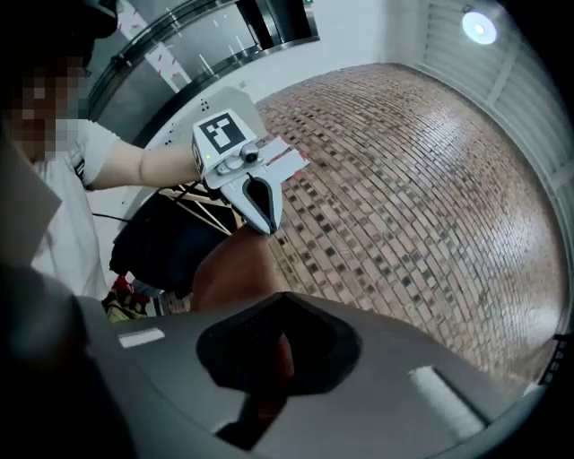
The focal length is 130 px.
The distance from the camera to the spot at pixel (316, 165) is 863 millimeters.
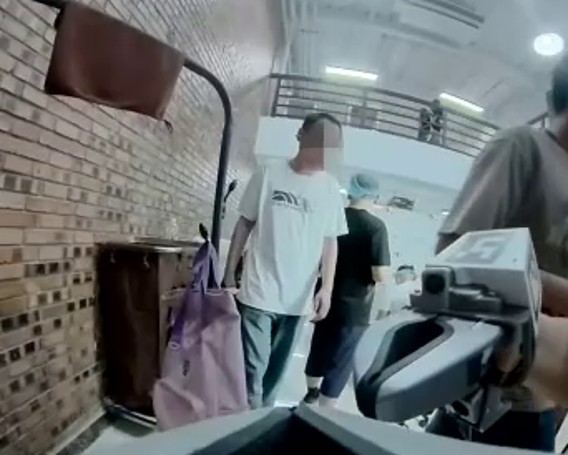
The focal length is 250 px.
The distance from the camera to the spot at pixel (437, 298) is 186 millimeters.
